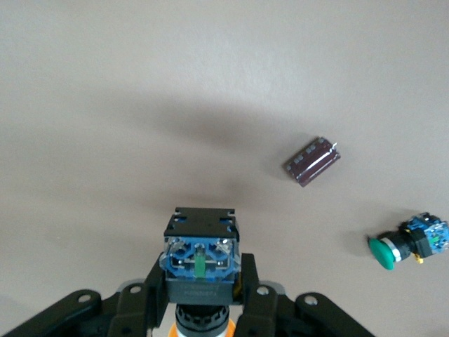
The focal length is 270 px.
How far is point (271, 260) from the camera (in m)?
0.339
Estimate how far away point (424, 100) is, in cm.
28.6
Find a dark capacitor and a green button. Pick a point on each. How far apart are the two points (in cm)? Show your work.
Dark capacitor: pixel (312, 161), depth: about 28.1 cm
Green button: pixel (407, 242), depth: about 30.5 cm
Gap across the image: about 14.7 cm
Depth gap = 30.5 - 28.1 = 2.4 cm
Straight-line distance = sqrt(gap across the image^2 + depth gap^2) = sqrt(14.7^2 + 2.4^2) = 14.9 cm
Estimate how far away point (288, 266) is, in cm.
34.0
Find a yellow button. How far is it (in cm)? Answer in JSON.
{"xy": [201, 263], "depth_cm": 13.2}
